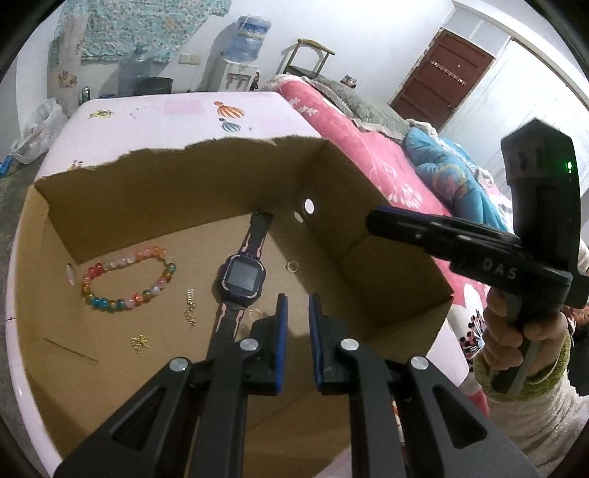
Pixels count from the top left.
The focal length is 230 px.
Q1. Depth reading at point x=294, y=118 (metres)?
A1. Depth: 0.478 m.

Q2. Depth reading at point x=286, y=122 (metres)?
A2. Depth: 0.452 m.

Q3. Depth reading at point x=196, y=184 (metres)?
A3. Depth: 0.179 m.

